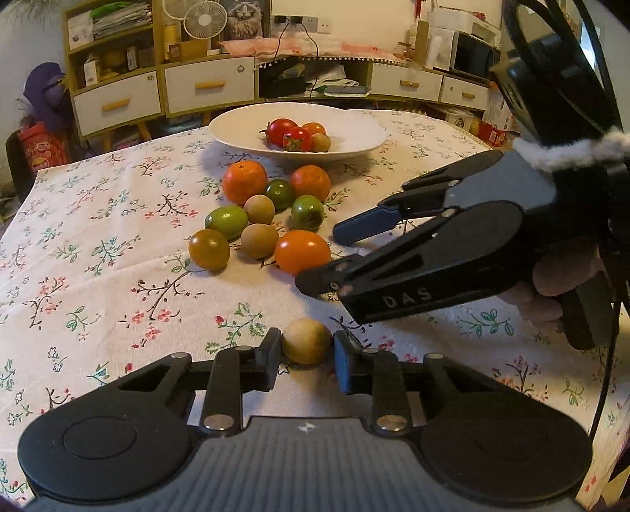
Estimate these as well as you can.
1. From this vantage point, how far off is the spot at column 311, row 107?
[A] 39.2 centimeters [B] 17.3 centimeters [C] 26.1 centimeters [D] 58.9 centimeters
[A] 39.2 centimeters
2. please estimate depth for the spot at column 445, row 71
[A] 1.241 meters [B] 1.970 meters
[A] 1.241 meters
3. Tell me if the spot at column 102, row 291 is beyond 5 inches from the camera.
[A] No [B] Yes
[B] Yes
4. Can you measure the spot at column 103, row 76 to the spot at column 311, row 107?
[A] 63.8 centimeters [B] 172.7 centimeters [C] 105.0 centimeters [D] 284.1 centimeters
[C] 105.0 centimeters
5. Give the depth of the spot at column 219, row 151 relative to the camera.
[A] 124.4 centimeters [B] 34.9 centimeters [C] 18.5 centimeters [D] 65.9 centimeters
[B] 34.9 centimeters
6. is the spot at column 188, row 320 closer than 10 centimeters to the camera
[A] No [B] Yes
[A] No
